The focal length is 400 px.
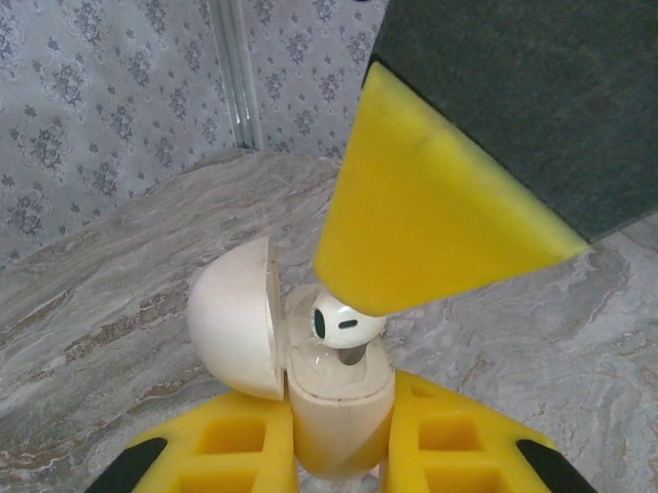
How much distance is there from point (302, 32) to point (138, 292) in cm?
52.0

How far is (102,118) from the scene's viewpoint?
1.833 ft

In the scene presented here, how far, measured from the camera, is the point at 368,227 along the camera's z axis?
0.199 feet

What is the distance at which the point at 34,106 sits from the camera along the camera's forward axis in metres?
0.48

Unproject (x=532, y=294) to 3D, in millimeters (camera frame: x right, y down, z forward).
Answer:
(180, 43, 365)

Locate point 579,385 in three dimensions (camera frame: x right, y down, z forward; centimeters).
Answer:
(17.3, 9.8, 28.1)

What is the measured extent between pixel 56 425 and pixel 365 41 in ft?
2.09

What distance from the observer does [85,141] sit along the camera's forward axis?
1.786 ft

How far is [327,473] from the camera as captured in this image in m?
0.07

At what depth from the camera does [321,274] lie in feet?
0.24

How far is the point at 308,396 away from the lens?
6.9cm

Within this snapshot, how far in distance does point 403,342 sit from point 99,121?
51.3cm

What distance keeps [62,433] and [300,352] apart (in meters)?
0.29

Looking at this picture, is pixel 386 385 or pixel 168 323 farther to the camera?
pixel 168 323

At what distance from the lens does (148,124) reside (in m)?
0.63

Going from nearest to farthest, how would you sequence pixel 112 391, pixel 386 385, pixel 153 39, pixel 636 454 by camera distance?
1. pixel 386 385
2. pixel 636 454
3. pixel 112 391
4. pixel 153 39

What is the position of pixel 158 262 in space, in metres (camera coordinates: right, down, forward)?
(-0.195, 0.017, 0.448)

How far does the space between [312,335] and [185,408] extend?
249mm

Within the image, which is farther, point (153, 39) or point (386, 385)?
point (153, 39)

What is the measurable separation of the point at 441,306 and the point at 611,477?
165 mm

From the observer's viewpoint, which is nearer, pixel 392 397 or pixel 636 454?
pixel 392 397

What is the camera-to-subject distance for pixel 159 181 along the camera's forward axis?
66.8cm

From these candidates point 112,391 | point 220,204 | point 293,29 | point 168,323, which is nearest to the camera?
point 112,391
